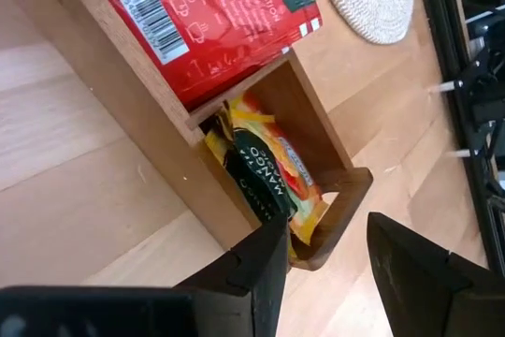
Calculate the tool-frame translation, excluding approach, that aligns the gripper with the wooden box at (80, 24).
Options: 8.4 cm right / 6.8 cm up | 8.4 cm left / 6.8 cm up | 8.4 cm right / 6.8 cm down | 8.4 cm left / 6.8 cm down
8.4 cm left / 6.8 cm up
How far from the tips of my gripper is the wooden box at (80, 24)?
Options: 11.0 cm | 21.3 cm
11.0 cm
